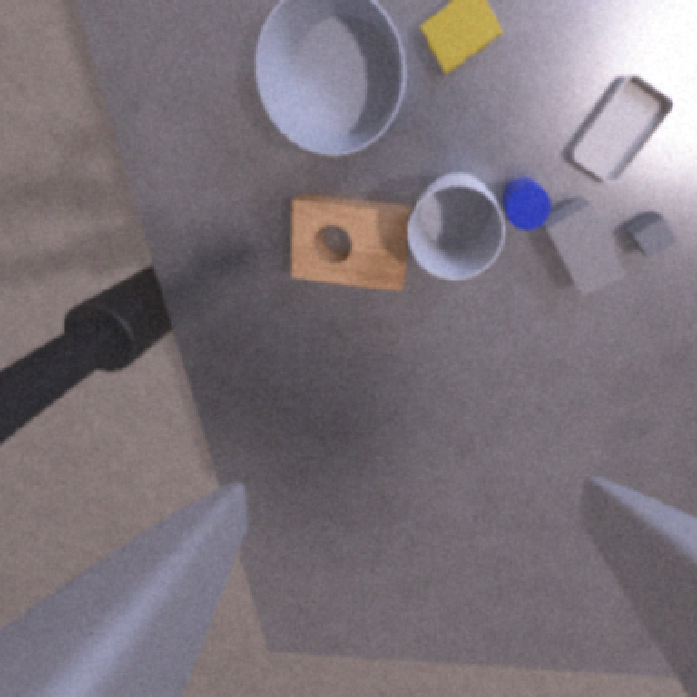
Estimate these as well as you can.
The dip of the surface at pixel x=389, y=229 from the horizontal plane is 0 deg.
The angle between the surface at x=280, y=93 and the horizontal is 80 deg.
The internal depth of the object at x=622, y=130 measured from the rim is 14 millimeters.
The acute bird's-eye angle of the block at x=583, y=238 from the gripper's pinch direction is 57 deg.
